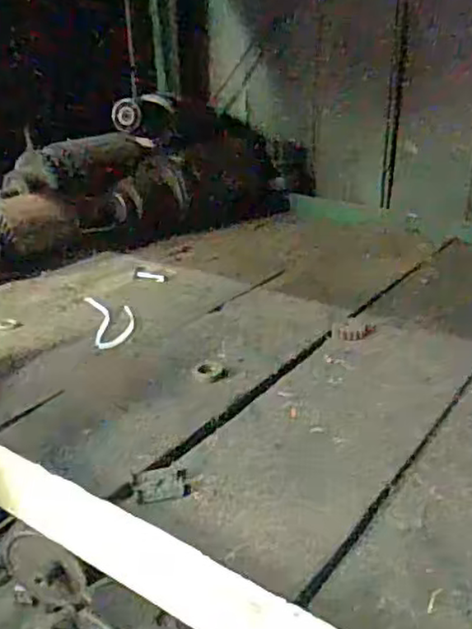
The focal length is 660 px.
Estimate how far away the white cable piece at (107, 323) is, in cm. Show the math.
Endpoints: (98, 301), (98, 349)
Actual size ≈ 3.3 cm
Size in pixels = 349 - 301 = 48 px
Distance from the camera = focal length * actual size / size in pixels = 660 * 3.3 / 48 = 45.4 cm
